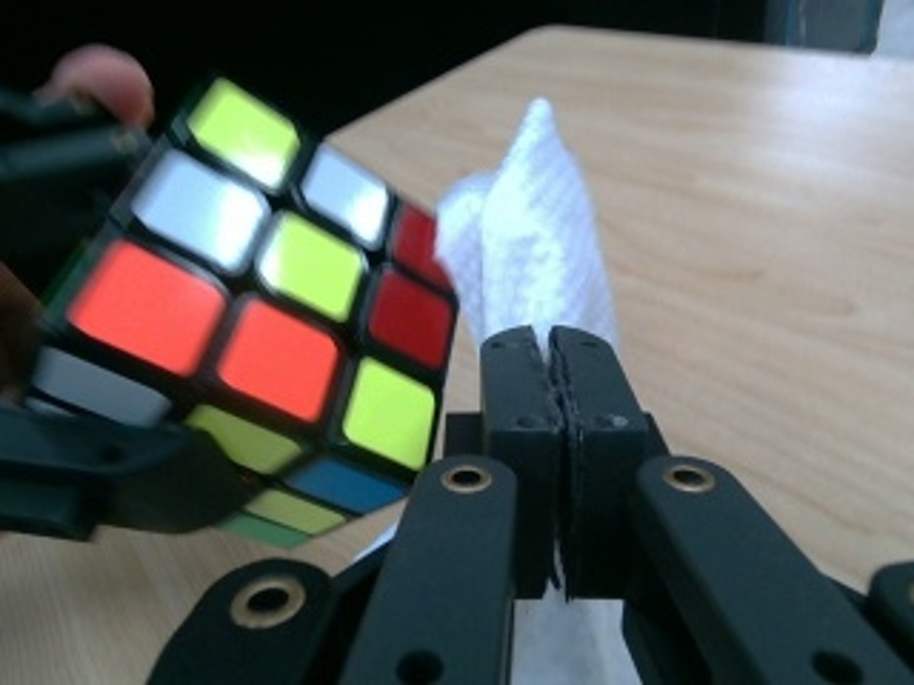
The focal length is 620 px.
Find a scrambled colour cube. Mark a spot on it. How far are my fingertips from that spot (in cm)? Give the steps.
Where the fingertips would meet: pixel (538, 378), depth ≈ 11.2 cm
Scrambled colour cube: pixel (264, 306), depth ≈ 11.7 cm
Ahead = object depth − fingertip depth = 11.7 − 11.2 = 0.5 cm
Right of the fingertips ≈ -5.1 cm
Down from the fingertips ≈ -1.3 cm
Distance = √(ahead² + right² + down²) = √(0.5² + (-5.1)² + (-1.3)²) = 5.3 cm
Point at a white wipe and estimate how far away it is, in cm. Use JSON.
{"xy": [532, 244], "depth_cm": 11.6}
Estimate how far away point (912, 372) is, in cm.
22.7
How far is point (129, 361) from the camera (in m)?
0.098
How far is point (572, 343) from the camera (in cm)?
9.7
